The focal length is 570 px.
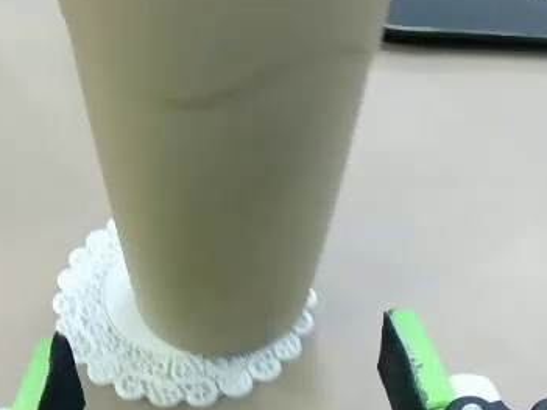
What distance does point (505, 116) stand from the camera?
12.81 inches

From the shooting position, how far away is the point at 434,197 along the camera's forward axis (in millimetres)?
264

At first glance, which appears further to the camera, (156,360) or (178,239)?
(156,360)

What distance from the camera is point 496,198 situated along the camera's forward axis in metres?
0.267

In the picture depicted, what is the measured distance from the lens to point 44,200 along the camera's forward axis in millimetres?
245

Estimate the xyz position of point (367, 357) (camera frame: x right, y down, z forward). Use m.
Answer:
(0.035, 0.055, 0.197)

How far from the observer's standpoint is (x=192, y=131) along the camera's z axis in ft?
0.403

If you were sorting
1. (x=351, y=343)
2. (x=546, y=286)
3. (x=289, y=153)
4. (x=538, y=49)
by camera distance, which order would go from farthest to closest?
(x=538, y=49) → (x=546, y=286) → (x=351, y=343) → (x=289, y=153)

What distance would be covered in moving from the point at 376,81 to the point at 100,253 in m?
0.205

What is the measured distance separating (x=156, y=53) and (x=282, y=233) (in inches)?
2.51

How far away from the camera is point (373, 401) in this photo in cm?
18.4

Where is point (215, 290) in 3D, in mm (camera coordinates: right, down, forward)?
(-17, 25, 164)

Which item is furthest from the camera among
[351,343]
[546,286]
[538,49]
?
[538,49]

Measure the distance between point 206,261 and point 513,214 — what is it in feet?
0.563

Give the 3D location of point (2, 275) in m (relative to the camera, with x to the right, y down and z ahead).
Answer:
(-0.109, 0.030, 0.210)

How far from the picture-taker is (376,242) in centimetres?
24.0

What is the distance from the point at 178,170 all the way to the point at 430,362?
7.3cm

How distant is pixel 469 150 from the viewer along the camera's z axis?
0.295m

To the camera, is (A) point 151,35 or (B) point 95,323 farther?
(B) point 95,323

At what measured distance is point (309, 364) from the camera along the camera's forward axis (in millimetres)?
194

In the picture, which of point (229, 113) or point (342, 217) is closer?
point (229, 113)

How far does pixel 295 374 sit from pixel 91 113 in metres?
0.112

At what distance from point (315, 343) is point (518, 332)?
0.083m
